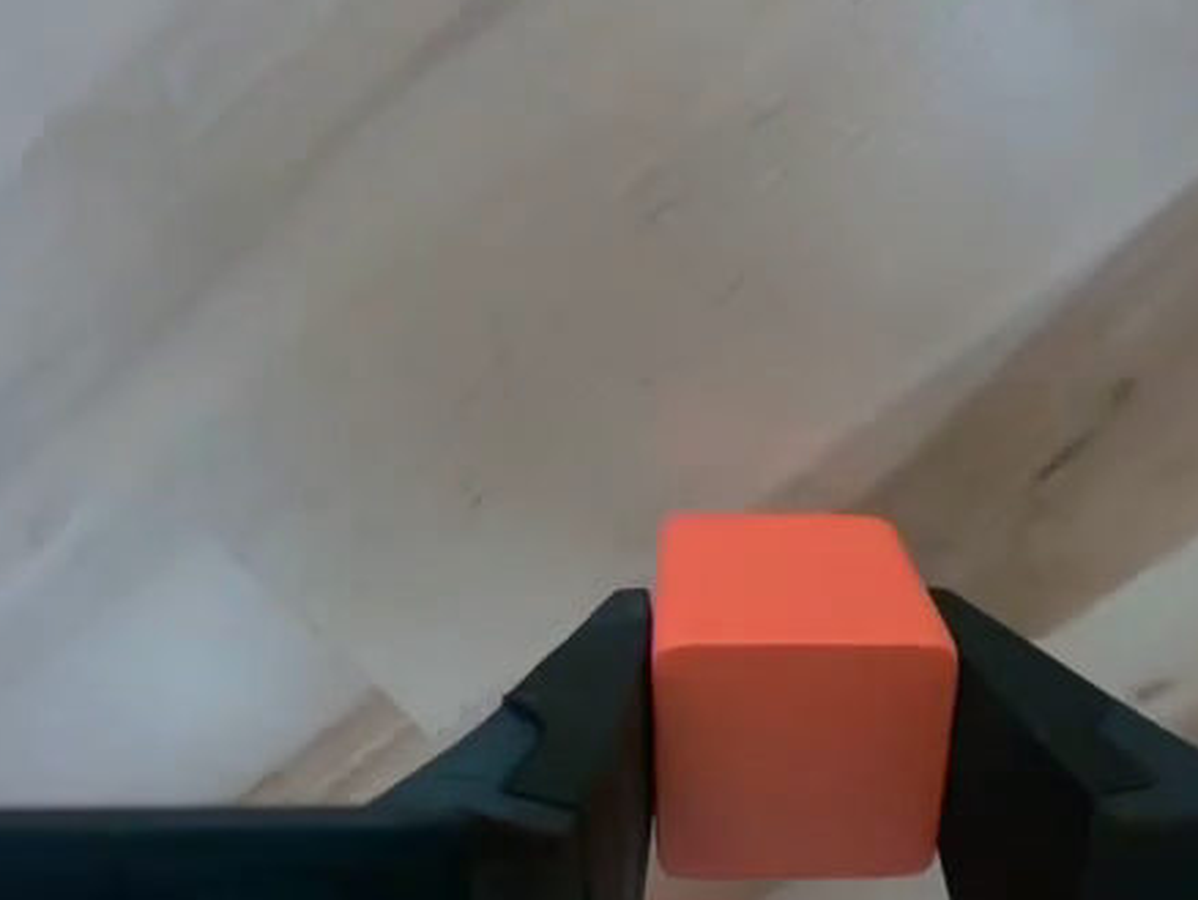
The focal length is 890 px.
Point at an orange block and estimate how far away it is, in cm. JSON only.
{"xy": [800, 638], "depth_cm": 8.3}
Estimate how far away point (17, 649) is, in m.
0.127
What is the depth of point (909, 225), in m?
0.111
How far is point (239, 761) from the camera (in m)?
0.135
